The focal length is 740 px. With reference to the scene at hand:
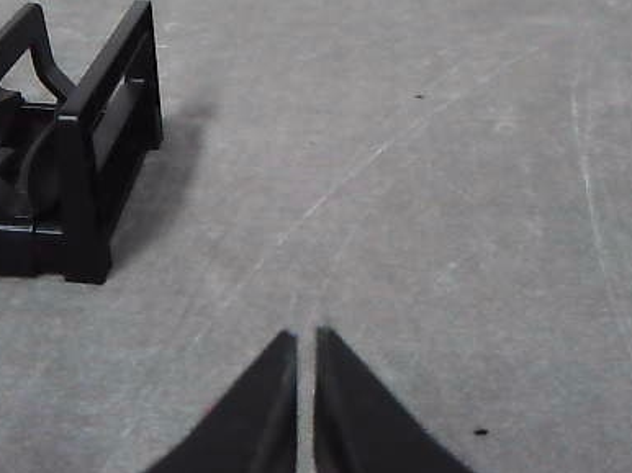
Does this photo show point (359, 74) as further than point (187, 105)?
Yes

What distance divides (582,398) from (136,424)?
156mm

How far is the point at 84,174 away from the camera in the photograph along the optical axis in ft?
0.911

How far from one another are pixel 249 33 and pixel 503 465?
361 mm

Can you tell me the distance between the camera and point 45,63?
0.357m

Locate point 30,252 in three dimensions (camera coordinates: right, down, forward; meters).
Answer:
(-0.117, 0.007, 0.301)

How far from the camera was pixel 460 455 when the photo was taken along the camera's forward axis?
9.85 inches

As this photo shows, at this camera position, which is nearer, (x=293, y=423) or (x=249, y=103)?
(x=293, y=423)

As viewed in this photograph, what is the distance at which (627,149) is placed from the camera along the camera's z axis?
0.410 m

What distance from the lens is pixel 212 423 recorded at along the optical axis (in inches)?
3.62

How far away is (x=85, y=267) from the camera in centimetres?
30.2

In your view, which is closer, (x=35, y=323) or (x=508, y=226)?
(x=35, y=323)

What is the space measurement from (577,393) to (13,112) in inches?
11.48

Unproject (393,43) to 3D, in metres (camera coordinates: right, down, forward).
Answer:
(0.055, -0.136, 0.512)

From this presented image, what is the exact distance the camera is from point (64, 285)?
0.304 metres

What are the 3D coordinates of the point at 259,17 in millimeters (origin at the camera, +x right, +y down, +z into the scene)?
(-42, -164, 540)

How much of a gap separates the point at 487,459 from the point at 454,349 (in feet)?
0.156

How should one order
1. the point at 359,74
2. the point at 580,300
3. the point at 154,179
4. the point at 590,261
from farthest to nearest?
the point at 359,74 → the point at 154,179 → the point at 590,261 → the point at 580,300

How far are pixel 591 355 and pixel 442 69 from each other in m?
0.249

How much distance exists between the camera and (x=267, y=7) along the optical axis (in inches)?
21.88

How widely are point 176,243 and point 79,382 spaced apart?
0.082m

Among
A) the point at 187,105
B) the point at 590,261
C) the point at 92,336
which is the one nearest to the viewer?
the point at 92,336

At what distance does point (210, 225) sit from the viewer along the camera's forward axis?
340 millimetres
